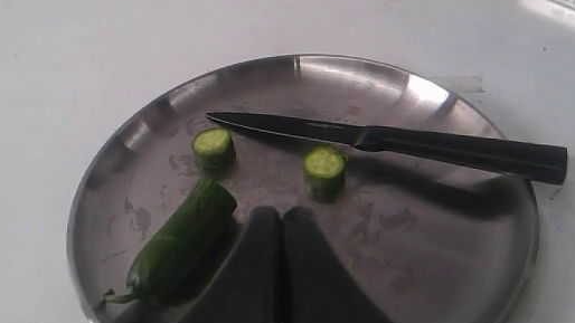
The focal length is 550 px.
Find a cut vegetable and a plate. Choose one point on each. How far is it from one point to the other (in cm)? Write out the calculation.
Cut vegetable: pixel (324, 163), depth ≈ 33.1 cm
Plate: pixel (434, 237), depth ≈ 29.6 cm
Offset in the image plane ≈ 6.5 cm
Depth offset = 33.1 − 29.6 = 3.5 cm
Straight-line distance = √(offset in the image plane² + depth offset²) = √(6.5² + 3.5²) = 7.4 cm
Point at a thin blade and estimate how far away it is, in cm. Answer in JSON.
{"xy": [312, 130], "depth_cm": 36.4}
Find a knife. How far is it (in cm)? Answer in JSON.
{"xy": [540, 163], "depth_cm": 29.7}
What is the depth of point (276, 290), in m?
0.085
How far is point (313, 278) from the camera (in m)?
0.086
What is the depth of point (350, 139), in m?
0.348
